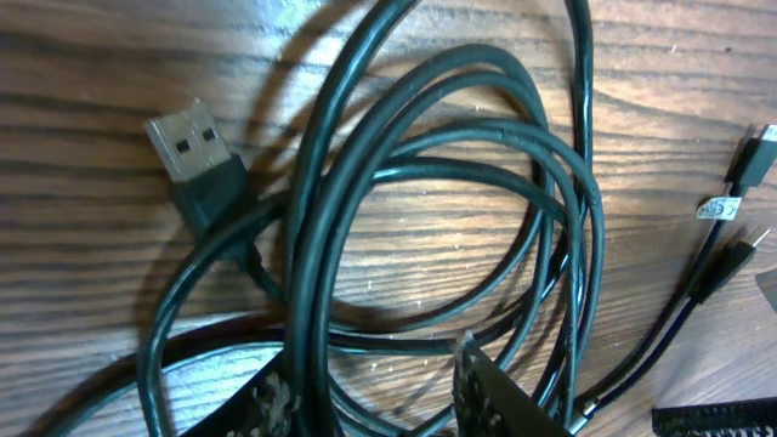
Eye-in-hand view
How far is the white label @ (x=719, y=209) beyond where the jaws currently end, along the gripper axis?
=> 9.3 cm
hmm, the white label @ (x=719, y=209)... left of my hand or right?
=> right
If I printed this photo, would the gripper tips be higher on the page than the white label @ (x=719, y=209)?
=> no
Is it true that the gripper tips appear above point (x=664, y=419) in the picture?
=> yes
